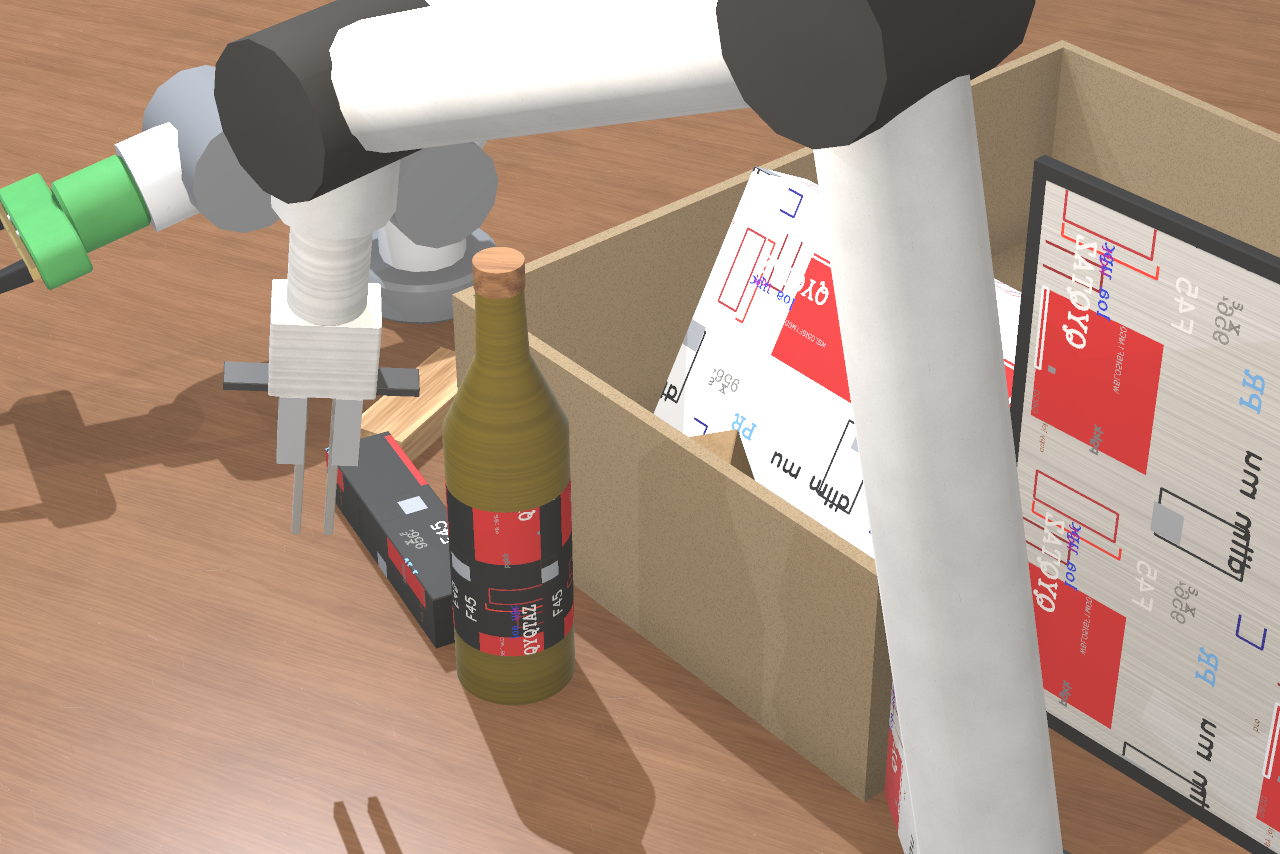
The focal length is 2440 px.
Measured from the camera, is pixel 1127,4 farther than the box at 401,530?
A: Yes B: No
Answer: A
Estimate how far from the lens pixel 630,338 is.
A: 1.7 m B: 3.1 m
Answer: A
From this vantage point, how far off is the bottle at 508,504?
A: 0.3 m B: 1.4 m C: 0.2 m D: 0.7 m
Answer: B
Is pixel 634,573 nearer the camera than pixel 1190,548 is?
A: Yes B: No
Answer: B
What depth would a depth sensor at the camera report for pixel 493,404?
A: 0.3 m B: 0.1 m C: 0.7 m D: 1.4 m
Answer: D
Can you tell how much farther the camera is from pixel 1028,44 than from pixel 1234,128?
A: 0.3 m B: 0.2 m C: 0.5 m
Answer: C
